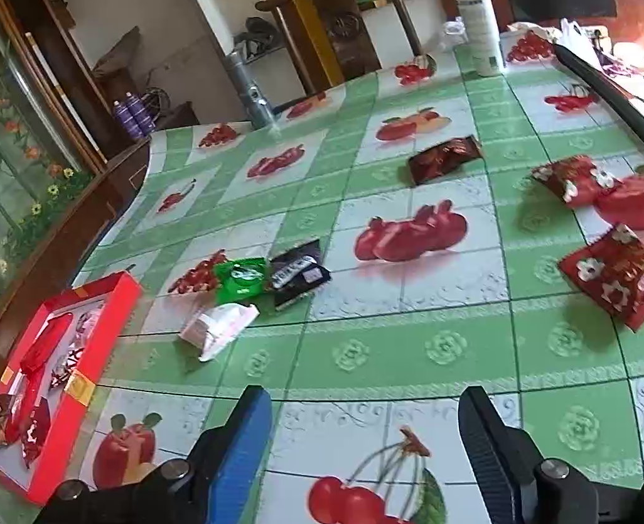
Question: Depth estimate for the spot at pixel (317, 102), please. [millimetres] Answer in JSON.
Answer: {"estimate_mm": 653}

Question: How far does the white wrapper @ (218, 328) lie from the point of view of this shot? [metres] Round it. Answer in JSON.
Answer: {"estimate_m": 0.27}

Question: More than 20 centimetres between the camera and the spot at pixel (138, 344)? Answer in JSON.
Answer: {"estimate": true}

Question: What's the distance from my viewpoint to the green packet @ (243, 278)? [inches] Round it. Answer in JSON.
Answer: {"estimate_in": 12}

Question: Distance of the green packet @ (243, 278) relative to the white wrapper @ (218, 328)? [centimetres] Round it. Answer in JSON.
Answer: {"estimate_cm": 5}

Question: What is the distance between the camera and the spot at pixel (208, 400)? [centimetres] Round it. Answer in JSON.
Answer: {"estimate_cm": 25}

